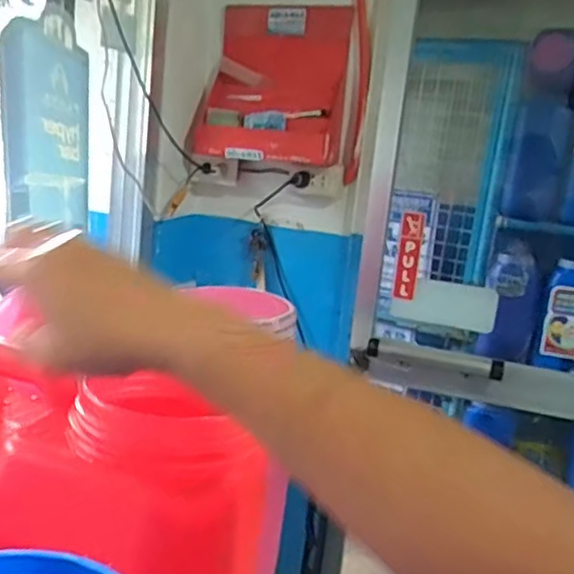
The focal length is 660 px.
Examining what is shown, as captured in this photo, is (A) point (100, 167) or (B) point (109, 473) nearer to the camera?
(B) point (109, 473)

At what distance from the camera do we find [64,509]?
0.370 m

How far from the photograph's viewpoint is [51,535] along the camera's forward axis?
372 millimetres

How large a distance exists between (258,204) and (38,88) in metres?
0.613

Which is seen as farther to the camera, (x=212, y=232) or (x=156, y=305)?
(x=212, y=232)

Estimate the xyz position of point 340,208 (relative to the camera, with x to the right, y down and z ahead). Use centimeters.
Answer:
(12.3, -17.9, 151.6)

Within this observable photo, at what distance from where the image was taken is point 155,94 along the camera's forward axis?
1.360 m

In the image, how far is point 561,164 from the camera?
266.1 cm

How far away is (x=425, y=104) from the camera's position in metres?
2.183

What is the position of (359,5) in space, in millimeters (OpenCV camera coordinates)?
(154, -601, 1418)

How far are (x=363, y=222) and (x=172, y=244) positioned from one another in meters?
0.488

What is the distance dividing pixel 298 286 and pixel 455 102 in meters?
0.968

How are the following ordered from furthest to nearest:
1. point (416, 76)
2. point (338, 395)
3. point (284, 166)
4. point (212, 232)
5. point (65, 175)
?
1. point (416, 76)
2. point (212, 232)
3. point (284, 166)
4. point (65, 175)
5. point (338, 395)

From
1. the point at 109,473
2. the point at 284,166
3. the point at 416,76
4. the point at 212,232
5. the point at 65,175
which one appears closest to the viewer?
the point at 109,473

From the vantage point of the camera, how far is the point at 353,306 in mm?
1515

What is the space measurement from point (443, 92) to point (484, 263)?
0.566 meters

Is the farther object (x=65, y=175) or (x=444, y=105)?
(x=444, y=105)

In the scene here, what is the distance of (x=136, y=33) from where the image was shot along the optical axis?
1321 mm

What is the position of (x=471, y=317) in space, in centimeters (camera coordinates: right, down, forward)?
(40.7, 6.8, 146.5)

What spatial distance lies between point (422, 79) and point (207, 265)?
1.019 metres

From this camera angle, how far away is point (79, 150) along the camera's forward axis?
1.162 metres

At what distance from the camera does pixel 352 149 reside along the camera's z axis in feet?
4.825

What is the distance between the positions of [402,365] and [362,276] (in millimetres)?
218
